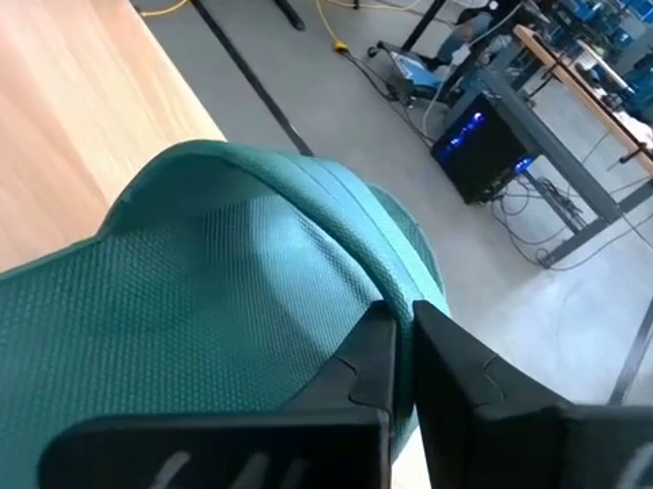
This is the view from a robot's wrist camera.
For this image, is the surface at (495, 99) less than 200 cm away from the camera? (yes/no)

no

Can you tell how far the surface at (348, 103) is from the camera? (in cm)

264 cm

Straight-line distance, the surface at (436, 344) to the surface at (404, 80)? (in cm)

314 cm

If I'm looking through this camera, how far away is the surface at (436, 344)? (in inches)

3 in

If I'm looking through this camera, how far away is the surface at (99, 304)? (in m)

0.14 m

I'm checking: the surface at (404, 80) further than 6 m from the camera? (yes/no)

no

